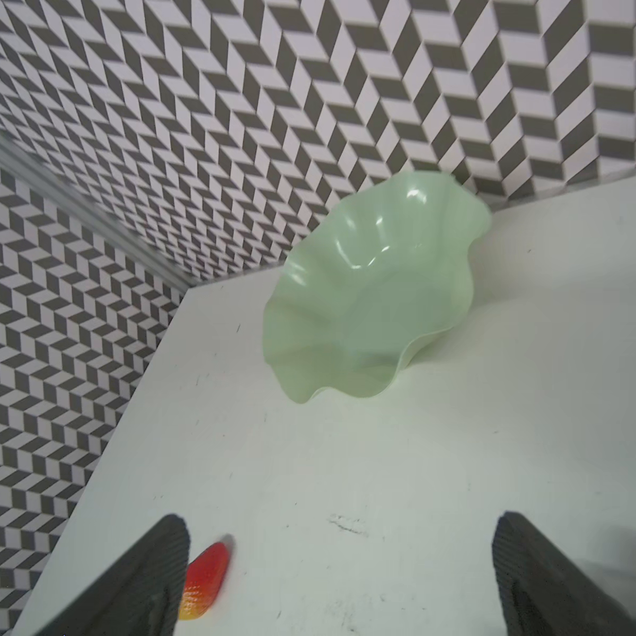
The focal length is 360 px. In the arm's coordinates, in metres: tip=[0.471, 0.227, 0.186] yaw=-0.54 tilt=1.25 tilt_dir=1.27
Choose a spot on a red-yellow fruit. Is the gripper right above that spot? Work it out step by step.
Red-yellow fruit: at (203, 577)
Where the gripper would land: (492, 594)
Gap right in the image ≈ -0.225 m
Gap up in the image ≈ 0.020 m
Image right, in the arm's axes = (cos(yaw), sin(yaw)) = (cos(-0.54), sin(-0.54)) = (0.858, -0.514)
Image up, in the arm's axes = (-sin(yaw), cos(yaw)) = (0.514, 0.858)
Move = gap right × image right + gap up × image up = -0.225 × (0.858, -0.514) + 0.020 × (0.514, 0.858) = (-0.183, 0.133) m
New position = tip + move = (0.471, 0.227) + (-0.183, 0.133) = (0.288, 0.360) m
Length of the move = √((-0.183)² + 0.133²) = 0.226 m
Lined up (within 0.02 m)? 0.226 ≥ 0.02, so no
